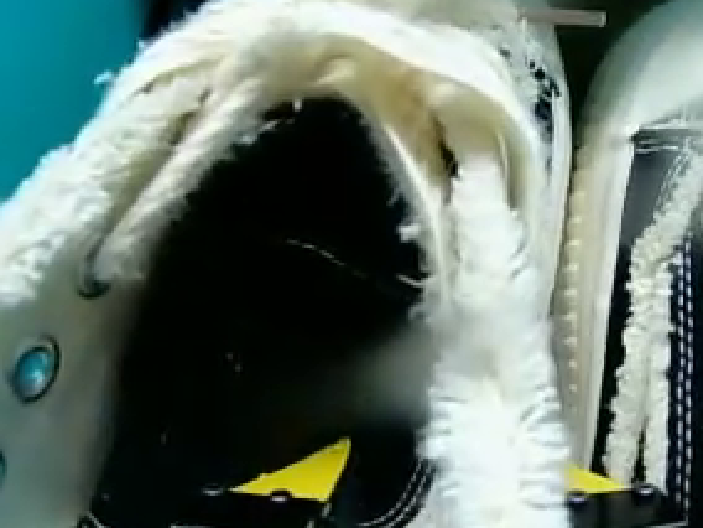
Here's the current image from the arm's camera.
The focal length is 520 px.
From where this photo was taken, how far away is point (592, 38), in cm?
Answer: 13.8 centimetres
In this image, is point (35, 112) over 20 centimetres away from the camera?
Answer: No
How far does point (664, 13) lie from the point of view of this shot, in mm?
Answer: 99 millimetres
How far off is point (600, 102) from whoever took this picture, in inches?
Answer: 4.0 inches
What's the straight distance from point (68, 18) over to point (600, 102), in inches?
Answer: 4.8 inches
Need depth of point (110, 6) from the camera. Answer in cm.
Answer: 10.9 centimetres
